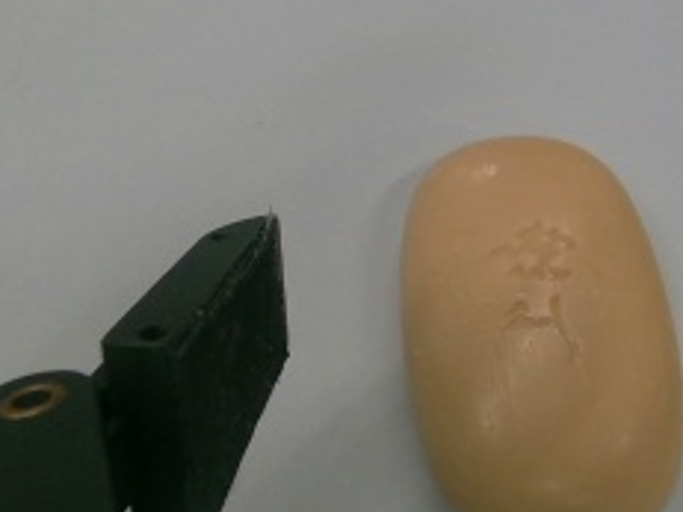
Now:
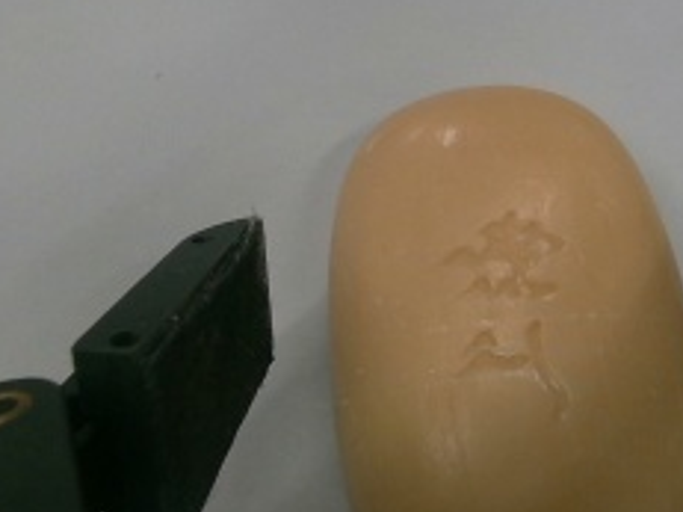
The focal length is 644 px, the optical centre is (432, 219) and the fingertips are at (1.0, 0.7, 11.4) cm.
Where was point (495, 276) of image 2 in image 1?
[527, 265]
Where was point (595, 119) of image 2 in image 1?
[599, 162]
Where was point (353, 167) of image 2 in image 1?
[417, 191]
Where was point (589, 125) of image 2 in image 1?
[594, 165]
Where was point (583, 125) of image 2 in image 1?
[590, 164]
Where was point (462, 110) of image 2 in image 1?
[499, 152]
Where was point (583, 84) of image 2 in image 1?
[589, 138]
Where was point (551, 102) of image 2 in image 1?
[566, 148]
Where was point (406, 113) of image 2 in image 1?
[456, 155]
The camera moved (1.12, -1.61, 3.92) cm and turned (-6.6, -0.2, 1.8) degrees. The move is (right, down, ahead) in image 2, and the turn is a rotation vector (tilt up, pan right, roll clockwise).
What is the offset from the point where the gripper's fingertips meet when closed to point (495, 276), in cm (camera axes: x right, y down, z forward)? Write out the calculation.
Match in image 1: (527, 265)
Lens distortion: small
Without the rotation = (527, 265) rotated by (6.6, 0.2, -1.8) degrees = (529, 188)
Parallax in y = 188 − 276 = -88 px
Pixels from centre = 188 − 219 = -31 px
Depth = (focal length × move down − pixels from centre × move ahead) / parallax = (644 × (-1.61) − (-31) × 3.92) / (-88) = (-1036.84 − (-121.52)) / (-88) = -915.32 / (-88) = 10.4 cm
Right of the camera = (x − centre x) × depth / focal length = (495 − 432) × 10.4 / 644 = 1.0 cm
Down from the camera = (y − centre y) × depth / focal length = (276 − 219) × 10.4 / 644 = 0.9 cm
Offset = (right, down, depth) − fingertips = (1.0, 0.9, 10.4) − (1.0, 0.7, 11.4) = (0.0, 0.2, -1.0) cm
Is that point where the fingertips would close? yes
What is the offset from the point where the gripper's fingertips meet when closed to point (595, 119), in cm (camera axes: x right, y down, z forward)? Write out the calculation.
Match in image 1: (599, 162)
Lens distortion: small
Without the rotation = (599, 162) rotated by (6.6, 0.2, -1.8) degrees = (601, 81)
Parallax in y = 81 − 119 = -38 px
Pixels from centre = 81 − 219 = -138 px
Depth = (focal length × move down − pixels from centre × move ahead) / parallax = (644 × (-1.61) − (-138) × 3.92) / (-38) = (-1036.84 − (-540.96)) / (-38) = -495.88 / (-38) = 13.0 cm
Right of the camera = (x − centre x) × depth / focal length = (595 − 432) × 13.0 / 644 = 3.3 cm
Down from the camera = (y − centre y) × depth / focal length = (119 − 219) × 13.0 / 644 = -2.0 cm
Offset = (right, down, depth) − fingertips = (3.3, -2.0, 13.0) − (1.0, 0.7, 11.4) = (2.3, -2.7, 1.6) cm
Is that point where the fingertips would close? no
